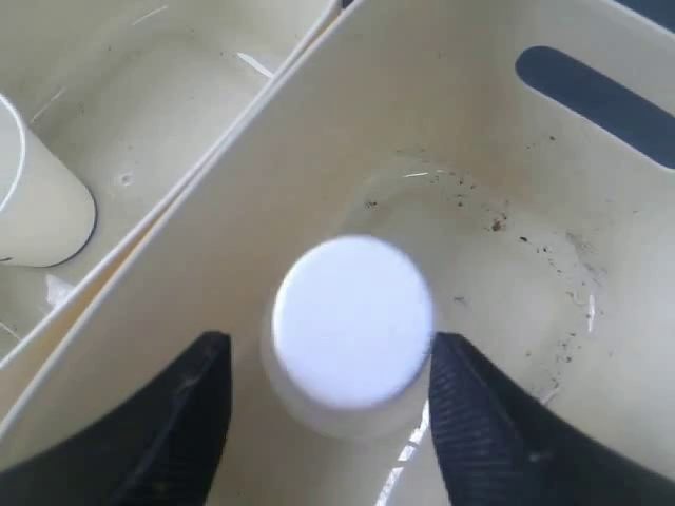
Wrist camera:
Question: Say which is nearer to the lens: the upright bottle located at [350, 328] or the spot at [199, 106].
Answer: the upright bottle located at [350, 328]

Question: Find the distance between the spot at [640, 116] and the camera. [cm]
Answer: 18.7 cm

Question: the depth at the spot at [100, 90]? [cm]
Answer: 30.6 cm

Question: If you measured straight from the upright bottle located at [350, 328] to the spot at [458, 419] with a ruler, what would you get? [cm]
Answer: 3.3 cm

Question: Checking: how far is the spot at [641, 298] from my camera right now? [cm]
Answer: 24.0 cm

